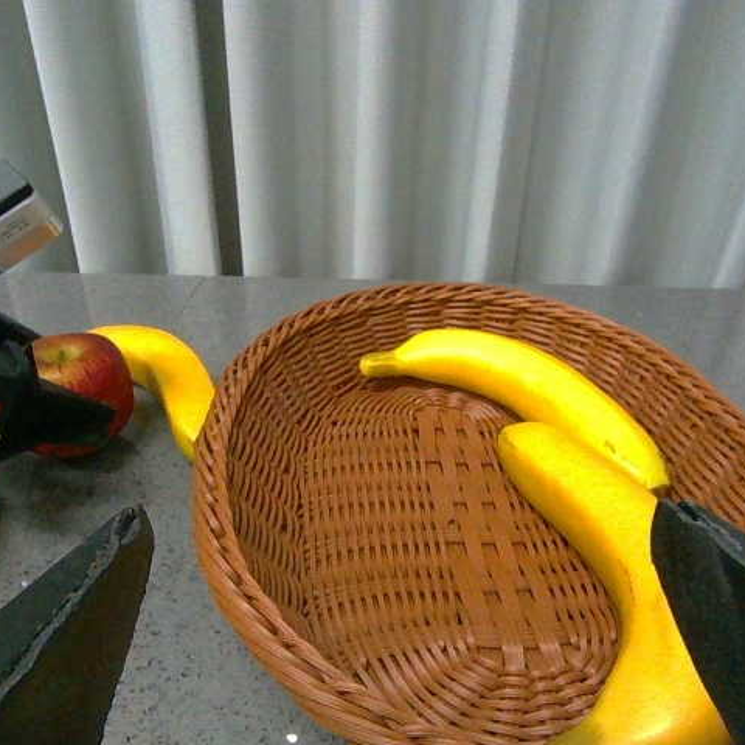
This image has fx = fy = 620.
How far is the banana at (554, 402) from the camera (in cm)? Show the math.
Actual span ~ 16.0 cm
Opposite edges: (406, 343), (655, 443)
Apparent span = sqrt((655 - 406)**2 + (443 - 343)**2) = 268 px
Distance from the camera = focal length * actual span / apparent span = 620 * 16.0 / 268 = 37.0 cm
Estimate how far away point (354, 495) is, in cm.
32.6
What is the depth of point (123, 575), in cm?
8.8
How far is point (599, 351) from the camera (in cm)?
38.0
